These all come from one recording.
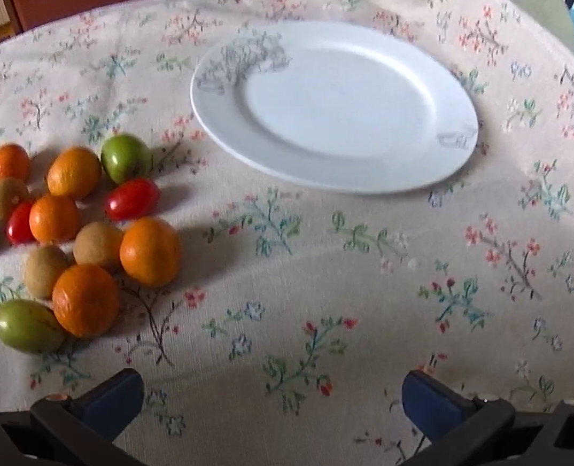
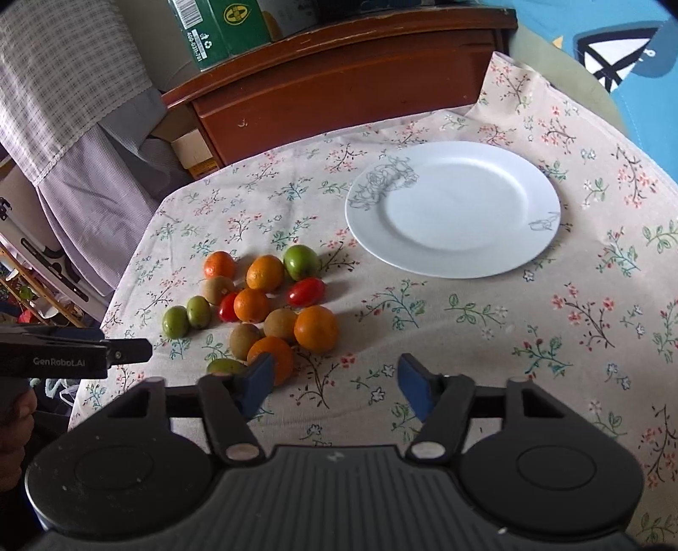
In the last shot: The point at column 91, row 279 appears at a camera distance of 648 millimetres.
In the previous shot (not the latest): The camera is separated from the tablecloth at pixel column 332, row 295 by 195 millimetres.
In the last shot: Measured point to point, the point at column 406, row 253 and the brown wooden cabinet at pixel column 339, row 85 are 271 millimetres apart.
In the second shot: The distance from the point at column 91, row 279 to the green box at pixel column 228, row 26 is 698 millimetres.
